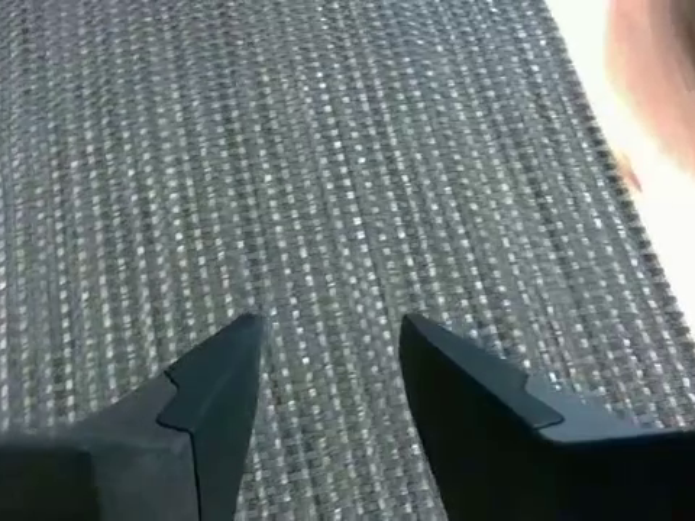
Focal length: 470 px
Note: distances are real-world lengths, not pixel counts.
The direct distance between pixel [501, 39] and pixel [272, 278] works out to 145 mm.
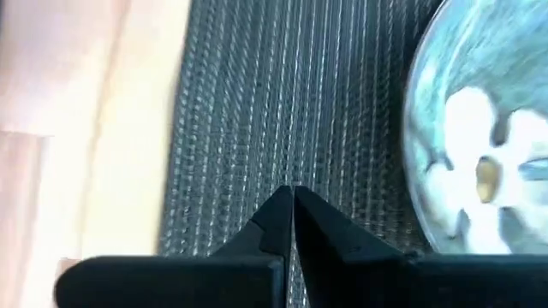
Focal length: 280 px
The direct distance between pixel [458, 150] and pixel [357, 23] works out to 88 mm.
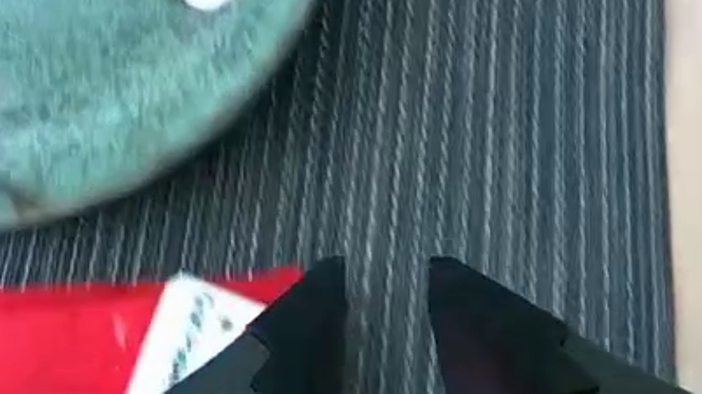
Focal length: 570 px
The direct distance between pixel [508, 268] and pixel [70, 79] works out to 154 mm.
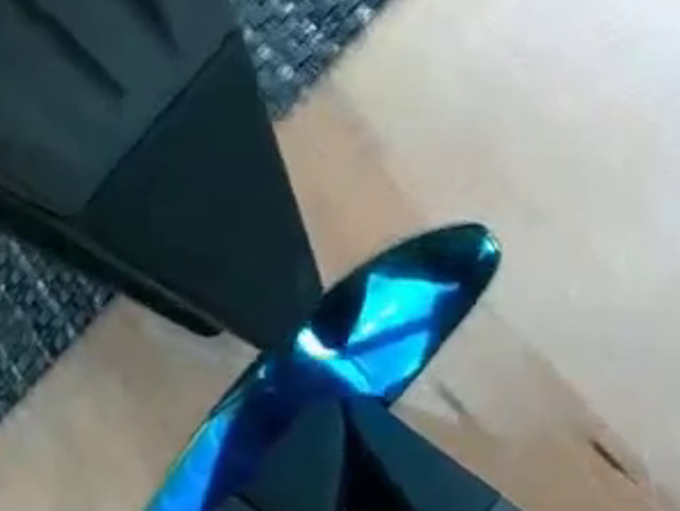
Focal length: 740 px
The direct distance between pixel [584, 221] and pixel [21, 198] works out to 73 mm.
